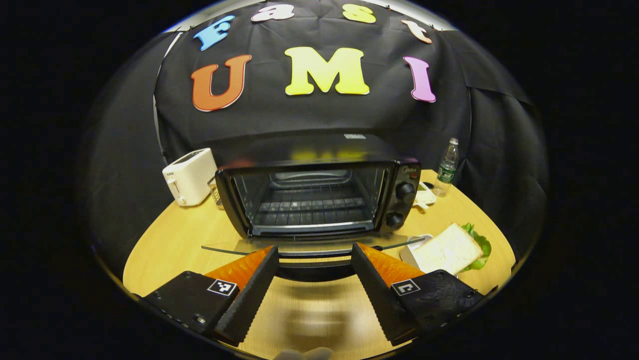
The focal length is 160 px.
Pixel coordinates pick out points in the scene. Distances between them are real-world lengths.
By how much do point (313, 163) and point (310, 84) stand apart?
0.458 m

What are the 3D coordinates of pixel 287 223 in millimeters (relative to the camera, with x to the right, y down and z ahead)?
(-57, 85, 287)

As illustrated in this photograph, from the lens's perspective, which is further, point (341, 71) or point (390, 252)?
point (341, 71)

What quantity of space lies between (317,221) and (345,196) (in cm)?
9.8

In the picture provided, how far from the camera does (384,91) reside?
482 millimetres

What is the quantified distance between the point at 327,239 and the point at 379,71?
680mm

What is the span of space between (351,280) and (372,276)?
0.525 feet

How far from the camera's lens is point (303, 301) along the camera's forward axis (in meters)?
0.178

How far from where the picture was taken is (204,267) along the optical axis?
0.211m

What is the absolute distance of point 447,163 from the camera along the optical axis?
0.338 m

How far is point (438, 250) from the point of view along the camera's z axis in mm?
178

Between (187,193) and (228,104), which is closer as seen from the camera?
(187,193)

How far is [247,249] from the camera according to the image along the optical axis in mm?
270

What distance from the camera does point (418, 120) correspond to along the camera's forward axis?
53.6 centimetres

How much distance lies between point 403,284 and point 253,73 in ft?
2.290

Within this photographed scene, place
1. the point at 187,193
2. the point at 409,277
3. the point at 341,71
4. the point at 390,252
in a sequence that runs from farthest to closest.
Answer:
the point at 341,71, the point at 187,193, the point at 390,252, the point at 409,277

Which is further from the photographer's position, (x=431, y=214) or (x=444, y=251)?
(x=431, y=214)

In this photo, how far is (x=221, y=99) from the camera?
447mm

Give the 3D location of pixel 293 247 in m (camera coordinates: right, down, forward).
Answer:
(-0.045, 0.135, 0.274)

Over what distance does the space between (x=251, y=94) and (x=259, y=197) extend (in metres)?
0.440

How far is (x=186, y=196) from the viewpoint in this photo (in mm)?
358

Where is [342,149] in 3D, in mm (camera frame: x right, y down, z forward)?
(39, -61, 245)

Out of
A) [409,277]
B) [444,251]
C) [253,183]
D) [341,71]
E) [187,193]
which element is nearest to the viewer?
[409,277]
